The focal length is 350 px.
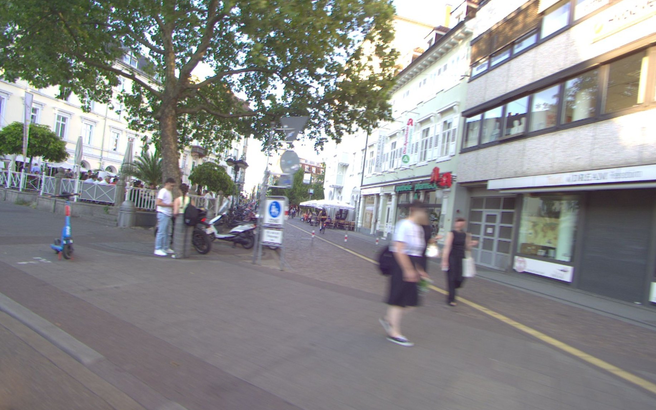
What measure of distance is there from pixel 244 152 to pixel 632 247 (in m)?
69.7

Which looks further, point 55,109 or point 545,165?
point 55,109

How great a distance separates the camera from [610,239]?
33.3ft

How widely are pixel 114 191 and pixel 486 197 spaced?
15842mm

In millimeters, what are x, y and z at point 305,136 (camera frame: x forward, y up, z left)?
(19489, 3578, 1212)

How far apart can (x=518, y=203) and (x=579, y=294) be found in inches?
175

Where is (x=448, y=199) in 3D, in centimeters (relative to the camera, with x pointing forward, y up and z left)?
(1836, 27, -627)

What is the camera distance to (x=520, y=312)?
6.74m

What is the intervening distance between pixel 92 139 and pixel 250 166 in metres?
31.2

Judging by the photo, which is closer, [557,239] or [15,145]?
[557,239]

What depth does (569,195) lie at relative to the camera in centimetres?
1161

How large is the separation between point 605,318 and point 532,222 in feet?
22.8

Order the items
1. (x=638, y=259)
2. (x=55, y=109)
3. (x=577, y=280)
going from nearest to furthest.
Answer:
(x=638, y=259) → (x=577, y=280) → (x=55, y=109)

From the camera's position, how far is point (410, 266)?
4.27 metres

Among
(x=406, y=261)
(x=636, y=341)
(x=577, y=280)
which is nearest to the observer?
(x=406, y=261)

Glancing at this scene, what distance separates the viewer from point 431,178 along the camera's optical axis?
17.7 metres

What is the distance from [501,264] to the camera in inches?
573

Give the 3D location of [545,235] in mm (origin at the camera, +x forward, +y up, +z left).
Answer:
(12850, -1074, -7939)

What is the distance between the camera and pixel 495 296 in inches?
325

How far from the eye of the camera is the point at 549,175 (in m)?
11.1

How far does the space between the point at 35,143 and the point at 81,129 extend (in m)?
24.4

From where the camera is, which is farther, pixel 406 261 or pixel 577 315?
pixel 577 315

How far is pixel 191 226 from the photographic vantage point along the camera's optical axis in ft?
26.4
